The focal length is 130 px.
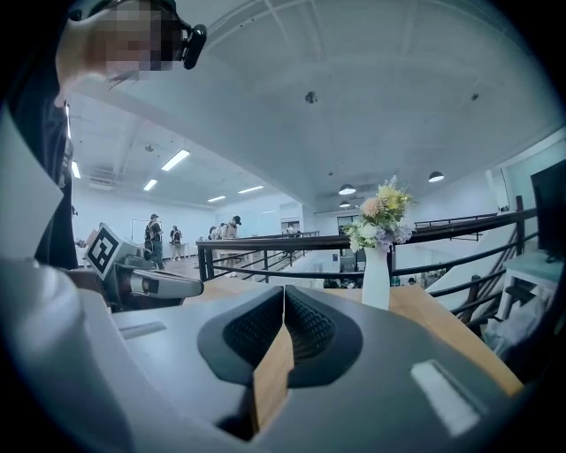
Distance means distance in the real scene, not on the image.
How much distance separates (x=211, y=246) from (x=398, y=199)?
4.305ft

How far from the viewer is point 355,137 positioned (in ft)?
9.607

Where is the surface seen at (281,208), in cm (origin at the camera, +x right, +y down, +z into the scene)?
(-10.1, -50.7, 537.9)

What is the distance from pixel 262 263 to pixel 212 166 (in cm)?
357.6

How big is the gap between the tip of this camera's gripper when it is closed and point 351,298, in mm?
555

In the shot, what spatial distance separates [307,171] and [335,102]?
8.077 ft

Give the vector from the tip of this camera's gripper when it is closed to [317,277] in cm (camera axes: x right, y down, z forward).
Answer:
(21.6, 29.7, 67.1)

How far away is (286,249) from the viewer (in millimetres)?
849

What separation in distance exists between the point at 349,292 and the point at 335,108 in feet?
10.571

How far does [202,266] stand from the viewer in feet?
3.952

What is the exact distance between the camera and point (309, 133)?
288.4 cm

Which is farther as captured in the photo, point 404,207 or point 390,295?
point 390,295

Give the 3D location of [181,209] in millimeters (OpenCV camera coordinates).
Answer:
(-4464, -506, 4996)

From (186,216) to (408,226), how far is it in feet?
22.215

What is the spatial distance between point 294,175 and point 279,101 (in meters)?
1.986

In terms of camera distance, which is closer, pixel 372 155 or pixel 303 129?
pixel 303 129

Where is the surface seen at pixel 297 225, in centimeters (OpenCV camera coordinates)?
(51.3, 16.4, 508.1)

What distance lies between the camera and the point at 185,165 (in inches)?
141.55

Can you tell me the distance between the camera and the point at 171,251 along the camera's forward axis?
176.20 inches

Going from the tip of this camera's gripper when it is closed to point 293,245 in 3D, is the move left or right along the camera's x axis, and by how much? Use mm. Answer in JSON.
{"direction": "right", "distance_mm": 63}

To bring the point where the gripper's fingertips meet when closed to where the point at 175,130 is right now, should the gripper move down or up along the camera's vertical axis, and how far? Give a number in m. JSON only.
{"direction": "up", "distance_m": 1.015}

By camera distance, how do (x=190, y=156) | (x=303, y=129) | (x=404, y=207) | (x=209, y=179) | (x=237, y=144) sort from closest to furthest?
(x=404, y=207) → (x=237, y=144) → (x=303, y=129) → (x=190, y=156) → (x=209, y=179)

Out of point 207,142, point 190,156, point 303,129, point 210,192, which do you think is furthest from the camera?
point 210,192

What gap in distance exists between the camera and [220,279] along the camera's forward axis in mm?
852

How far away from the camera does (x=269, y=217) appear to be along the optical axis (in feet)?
17.762

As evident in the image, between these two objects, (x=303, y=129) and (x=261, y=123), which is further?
(x=303, y=129)

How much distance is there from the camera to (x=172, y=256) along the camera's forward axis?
450.1 centimetres
